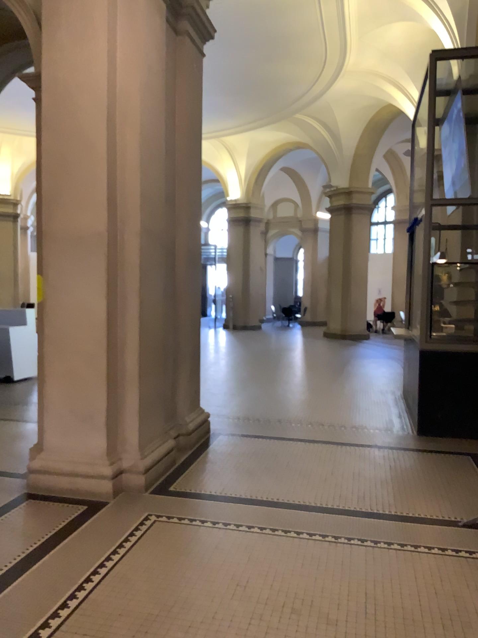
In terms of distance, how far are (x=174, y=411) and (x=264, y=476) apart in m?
1.07

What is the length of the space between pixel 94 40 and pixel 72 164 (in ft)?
3.08

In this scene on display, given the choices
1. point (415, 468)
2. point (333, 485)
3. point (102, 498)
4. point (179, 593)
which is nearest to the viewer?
point (179, 593)

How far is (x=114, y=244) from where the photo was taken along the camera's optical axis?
4094 millimetres

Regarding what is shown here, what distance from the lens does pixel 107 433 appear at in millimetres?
4145

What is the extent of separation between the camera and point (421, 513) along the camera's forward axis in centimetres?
378

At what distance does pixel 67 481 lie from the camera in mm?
4027

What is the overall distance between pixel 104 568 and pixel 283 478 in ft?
5.86

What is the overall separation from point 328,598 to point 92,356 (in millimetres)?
2325

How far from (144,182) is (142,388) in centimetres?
169

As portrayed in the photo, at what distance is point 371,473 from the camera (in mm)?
4488

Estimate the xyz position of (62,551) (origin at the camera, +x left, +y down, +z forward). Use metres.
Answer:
(1.04, 1.41, 3.16)

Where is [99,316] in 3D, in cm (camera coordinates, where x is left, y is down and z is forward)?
(103, 3, 399)

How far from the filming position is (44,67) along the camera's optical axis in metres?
4.05

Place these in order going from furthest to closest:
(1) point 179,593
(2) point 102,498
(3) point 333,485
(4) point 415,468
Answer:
(4) point 415,468
(3) point 333,485
(2) point 102,498
(1) point 179,593

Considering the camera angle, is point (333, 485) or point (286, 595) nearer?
point (286, 595)

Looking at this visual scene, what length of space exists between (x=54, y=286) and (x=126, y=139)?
49.3 inches

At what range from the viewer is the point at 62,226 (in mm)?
4043

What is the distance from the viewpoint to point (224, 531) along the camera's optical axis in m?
3.44

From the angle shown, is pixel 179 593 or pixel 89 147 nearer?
pixel 179 593

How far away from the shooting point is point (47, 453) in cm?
411

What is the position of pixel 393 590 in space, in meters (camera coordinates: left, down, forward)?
(-0.81, 1.45, 2.78)
